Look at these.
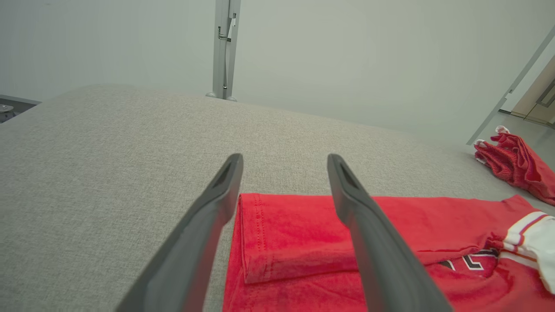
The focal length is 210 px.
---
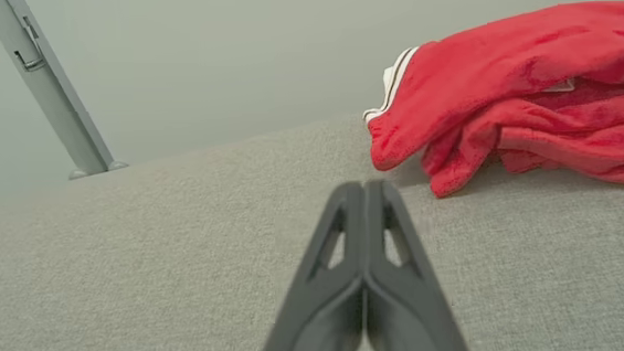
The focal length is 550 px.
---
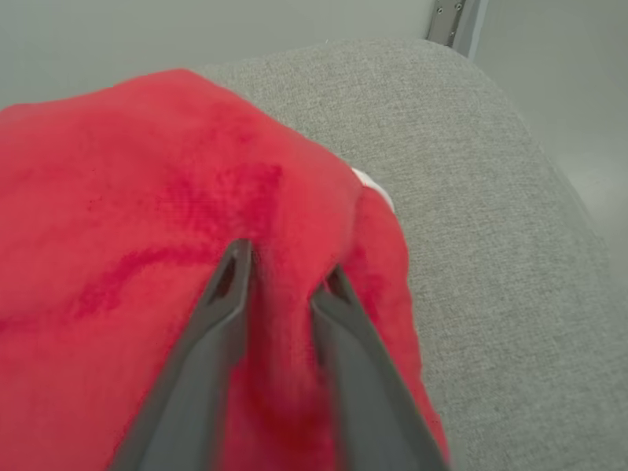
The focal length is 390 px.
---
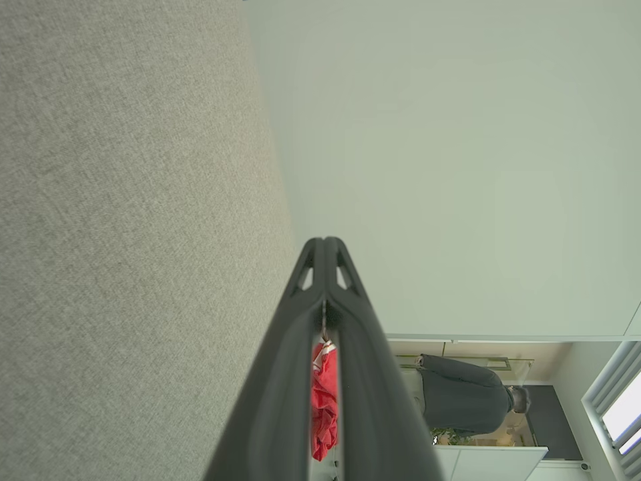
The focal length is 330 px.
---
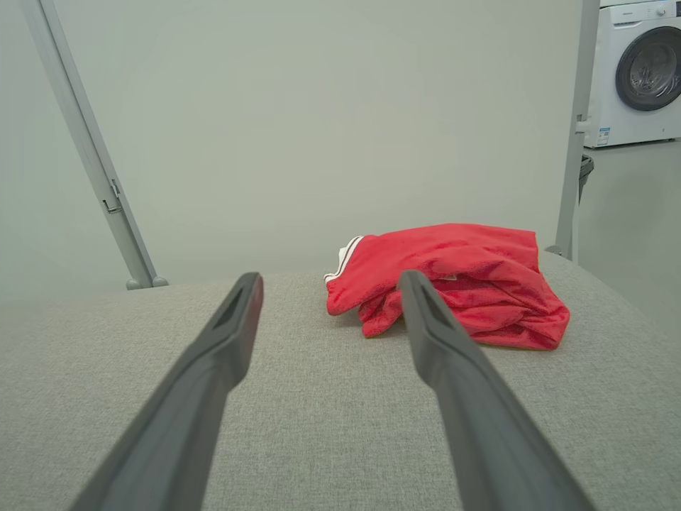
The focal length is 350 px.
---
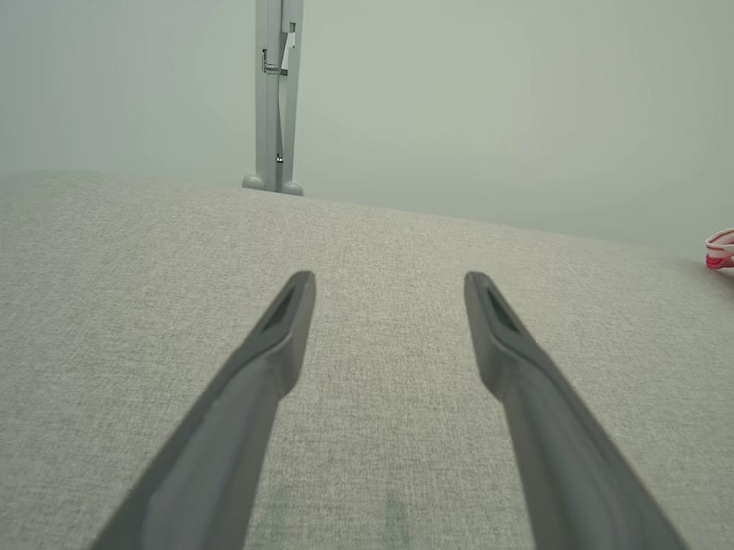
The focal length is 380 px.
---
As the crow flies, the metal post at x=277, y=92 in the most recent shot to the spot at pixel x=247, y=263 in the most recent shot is 43 centimeters.
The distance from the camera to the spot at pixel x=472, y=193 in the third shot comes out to 18 centimeters.
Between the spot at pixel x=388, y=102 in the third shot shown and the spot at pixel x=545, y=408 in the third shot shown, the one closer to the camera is the spot at pixel x=545, y=408 in the third shot shown.
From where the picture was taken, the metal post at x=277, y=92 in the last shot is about 58 centimeters away.
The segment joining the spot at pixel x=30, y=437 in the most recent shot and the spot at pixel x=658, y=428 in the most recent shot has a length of 31 centimeters.
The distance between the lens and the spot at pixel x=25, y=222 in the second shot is 49 centimeters.
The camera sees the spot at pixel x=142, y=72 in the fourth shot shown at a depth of 16 centimeters.
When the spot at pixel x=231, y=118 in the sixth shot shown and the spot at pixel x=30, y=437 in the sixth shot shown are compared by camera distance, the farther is the spot at pixel x=231, y=118 in the sixth shot shown.
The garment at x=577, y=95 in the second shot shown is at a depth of 30 centimeters.
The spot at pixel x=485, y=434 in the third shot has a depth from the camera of 13 centimeters.
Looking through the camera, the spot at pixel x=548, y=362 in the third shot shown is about 15 centimeters away.
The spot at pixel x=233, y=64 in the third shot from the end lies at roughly 27 centimeters from the camera.
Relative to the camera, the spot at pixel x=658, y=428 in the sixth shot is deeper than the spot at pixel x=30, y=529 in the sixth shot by 7 centimeters.
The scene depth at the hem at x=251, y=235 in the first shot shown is 17 centimeters.
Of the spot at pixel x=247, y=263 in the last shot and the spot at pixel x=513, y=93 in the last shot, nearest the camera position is the spot at pixel x=247, y=263 in the last shot.
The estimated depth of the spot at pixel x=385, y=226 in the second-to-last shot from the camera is 75 centimeters.
